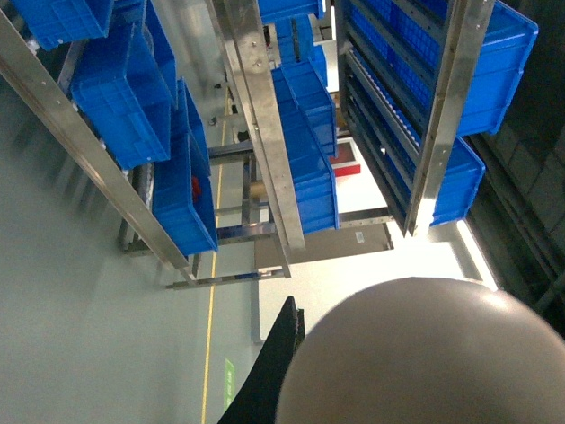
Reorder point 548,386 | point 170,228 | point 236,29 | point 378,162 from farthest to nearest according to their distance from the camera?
1. point 378,162
2. point 170,228
3. point 236,29
4. point 548,386

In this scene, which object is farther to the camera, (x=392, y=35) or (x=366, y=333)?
(x=392, y=35)

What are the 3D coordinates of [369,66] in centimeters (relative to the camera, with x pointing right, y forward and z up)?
(41.2, 171.5, 68.8)

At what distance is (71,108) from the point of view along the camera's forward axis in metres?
0.984

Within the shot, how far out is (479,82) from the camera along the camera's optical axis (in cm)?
102.8

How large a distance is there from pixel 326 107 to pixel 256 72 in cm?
83.8

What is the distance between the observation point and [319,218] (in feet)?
4.925

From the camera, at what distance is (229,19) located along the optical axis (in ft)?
2.687

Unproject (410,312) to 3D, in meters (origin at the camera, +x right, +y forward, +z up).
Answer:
(0.027, 0.074, -0.021)

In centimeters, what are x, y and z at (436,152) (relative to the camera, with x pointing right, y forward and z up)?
(50.9, 118.5, 19.7)

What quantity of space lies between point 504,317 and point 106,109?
1.174m

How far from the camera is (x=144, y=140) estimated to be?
1.158m

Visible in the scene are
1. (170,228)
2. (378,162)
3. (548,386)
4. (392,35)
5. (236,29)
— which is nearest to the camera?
(548,386)

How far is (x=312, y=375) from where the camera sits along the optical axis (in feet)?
0.238

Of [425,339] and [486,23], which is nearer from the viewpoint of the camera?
[425,339]

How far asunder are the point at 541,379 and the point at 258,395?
55 millimetres

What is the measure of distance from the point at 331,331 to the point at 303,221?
1425 millimetres

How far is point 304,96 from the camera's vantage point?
1.797 m

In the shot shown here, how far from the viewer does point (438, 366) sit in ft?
0.212

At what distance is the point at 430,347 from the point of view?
68 mm

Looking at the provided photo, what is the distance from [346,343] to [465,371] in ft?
0.074

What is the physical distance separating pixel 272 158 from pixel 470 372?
112.6 cm

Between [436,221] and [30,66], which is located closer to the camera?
[30,66]
